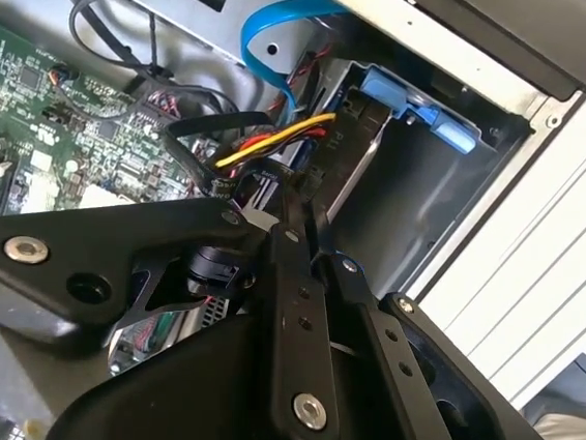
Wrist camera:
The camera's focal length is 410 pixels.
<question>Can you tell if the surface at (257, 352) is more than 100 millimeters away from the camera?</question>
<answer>no</answer>
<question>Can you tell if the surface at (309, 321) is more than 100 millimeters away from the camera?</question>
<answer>no</answer>
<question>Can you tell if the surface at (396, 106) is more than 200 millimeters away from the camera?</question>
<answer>no</answer>
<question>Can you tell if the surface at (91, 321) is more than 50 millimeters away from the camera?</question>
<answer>yes</answer>
